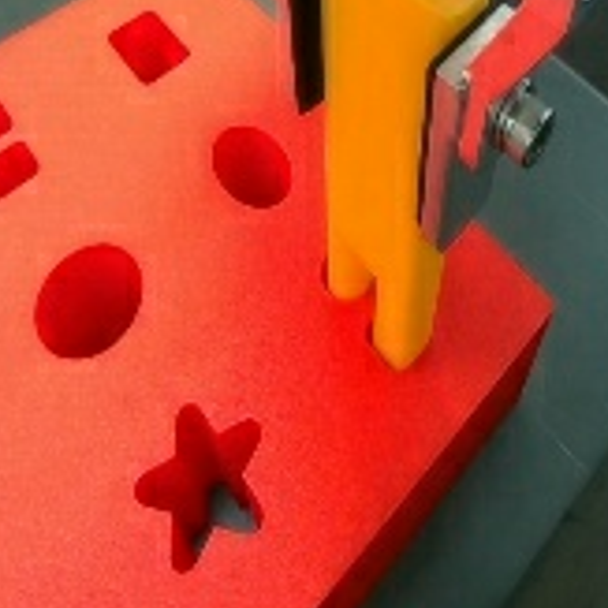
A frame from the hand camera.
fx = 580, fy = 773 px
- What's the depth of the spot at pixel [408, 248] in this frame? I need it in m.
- 0.156 m.
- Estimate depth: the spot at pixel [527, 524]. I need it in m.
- 0.219 m.
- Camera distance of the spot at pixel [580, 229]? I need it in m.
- 0.275 m.
